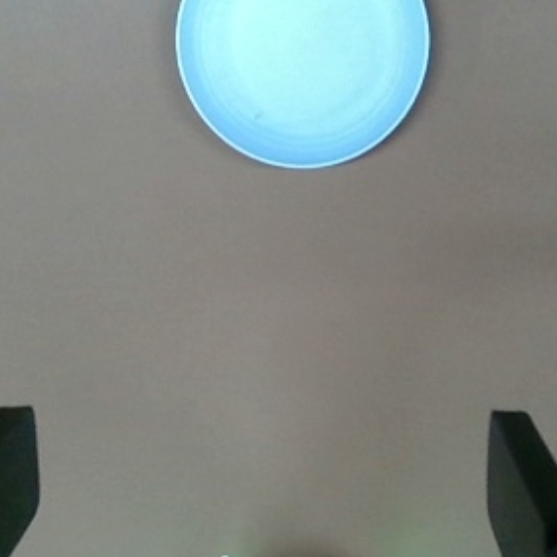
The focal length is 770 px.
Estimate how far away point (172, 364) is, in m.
0.681
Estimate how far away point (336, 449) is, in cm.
68.4
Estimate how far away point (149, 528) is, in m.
0.712
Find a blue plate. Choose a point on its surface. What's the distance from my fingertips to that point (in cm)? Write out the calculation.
Where the fingertips would meet: at (262, 456), depth ~ 16.4 cm
Blue plate: at (301, 18), depth ~ 61.6 cm
Forward = object depth - fingertip depth = 61.6 - 16.4 = 45.2 cm
Right of the fingertips ~ 0.3 cm
Down from the fingertips ~ -18.1 cm
Straight-line distance = sqrt(forward**2 + right**2 + down**2) = sqrt(45.2**2 + 0.3**2 + (-18.1)**2) = 48.7 cm
